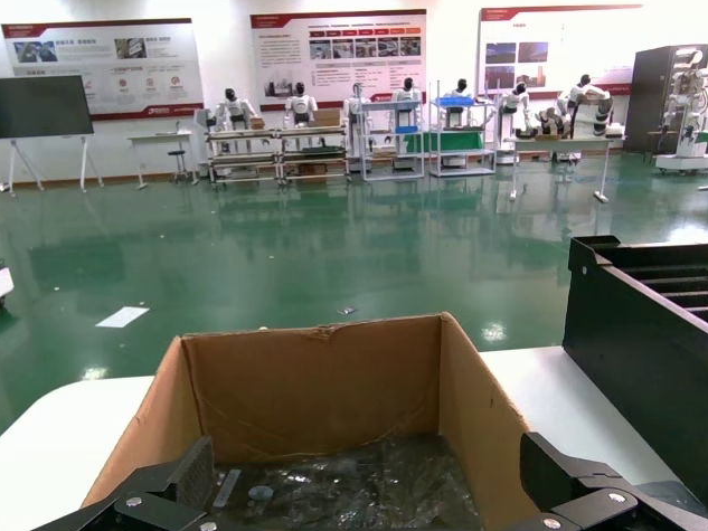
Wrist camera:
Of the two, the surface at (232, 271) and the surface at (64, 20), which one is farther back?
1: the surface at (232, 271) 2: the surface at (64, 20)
2: the surface at (64, 20)
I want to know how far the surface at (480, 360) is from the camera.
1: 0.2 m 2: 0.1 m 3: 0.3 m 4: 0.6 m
3: 0.3 m
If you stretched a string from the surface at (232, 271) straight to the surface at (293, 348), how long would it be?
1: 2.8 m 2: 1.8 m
1: 2.8 m
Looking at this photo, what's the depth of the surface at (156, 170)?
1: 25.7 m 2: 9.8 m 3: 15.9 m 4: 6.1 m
4: 6.1 m
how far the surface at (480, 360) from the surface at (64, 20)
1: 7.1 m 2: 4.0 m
1: 7.1 m
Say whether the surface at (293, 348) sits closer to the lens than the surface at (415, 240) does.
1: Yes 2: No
1: Yes
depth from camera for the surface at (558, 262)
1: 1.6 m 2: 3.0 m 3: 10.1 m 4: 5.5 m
2: 3.0 m
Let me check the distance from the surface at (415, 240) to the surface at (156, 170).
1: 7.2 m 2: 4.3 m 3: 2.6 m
2: 4.3 m
